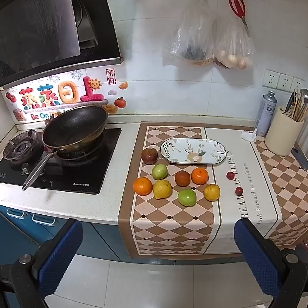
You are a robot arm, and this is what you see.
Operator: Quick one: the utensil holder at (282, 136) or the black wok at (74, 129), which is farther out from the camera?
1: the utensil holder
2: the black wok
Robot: 2: the black wok
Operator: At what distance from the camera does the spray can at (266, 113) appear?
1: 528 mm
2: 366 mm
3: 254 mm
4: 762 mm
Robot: 4: 762 mm
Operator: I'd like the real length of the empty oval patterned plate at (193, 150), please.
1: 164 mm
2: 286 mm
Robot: 2: 286 mm
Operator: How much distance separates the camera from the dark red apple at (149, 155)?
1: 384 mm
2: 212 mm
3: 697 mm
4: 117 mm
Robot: 3: 697 mm
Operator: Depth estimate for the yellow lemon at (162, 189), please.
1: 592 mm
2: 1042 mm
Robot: 1: 592 mm
